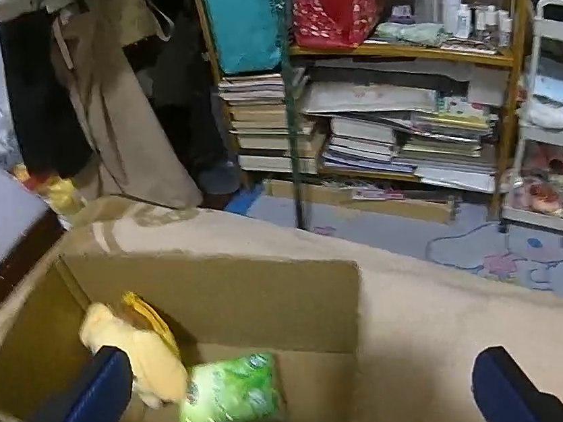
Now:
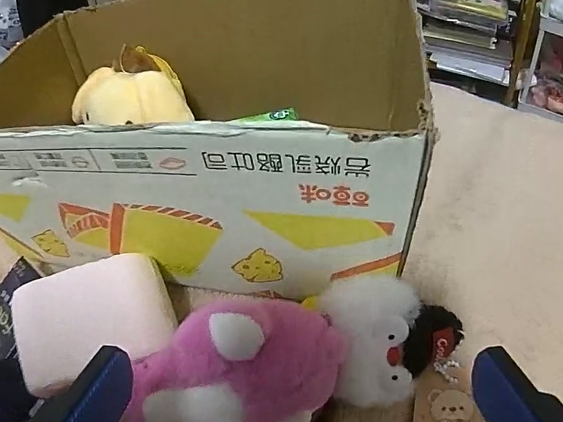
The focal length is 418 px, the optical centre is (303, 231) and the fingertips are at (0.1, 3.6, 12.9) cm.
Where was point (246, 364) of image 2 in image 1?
out of view
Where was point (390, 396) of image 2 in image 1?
out of view
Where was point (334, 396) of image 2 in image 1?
out of view
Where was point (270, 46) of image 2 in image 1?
[244, 302]
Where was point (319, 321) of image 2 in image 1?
out of view
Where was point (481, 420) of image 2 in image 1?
out of view
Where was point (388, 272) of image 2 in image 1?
out of view
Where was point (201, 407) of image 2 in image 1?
out of view
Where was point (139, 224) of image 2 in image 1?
out of view
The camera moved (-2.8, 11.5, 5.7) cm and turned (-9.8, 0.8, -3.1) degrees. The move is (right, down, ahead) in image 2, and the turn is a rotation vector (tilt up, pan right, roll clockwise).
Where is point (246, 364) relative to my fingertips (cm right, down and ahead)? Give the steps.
Match in image 1: out of view, so can't triangulate
Depth by eye ≈ 13.9 cm
Right of the camera ≈ -2.0 cm
Down from the camera ≈ 4.6 cm
Offset = (right, down, depth) − fingertips = (-2.0, 4.6, 13.9) − (0.1, 3.6, 12.9) = (-2.1, 1.0, 1.0) cm
Between the fingers? maybe
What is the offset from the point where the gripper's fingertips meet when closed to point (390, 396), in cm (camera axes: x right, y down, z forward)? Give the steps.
Match in image 1: out of view, so can't triangulate
Depth by eye ≈ 16.6 cm
Right of the camera ≈ 3.7 cm
Down from the camera ≈ 7.1 cm
Offset = (right, down, depth) − fingertips = (3.7, 7.1, 16.6) − (0.1, 3.6, 12.9) = (3.6, 3.5, 3.7) cm
Between the fingers? no
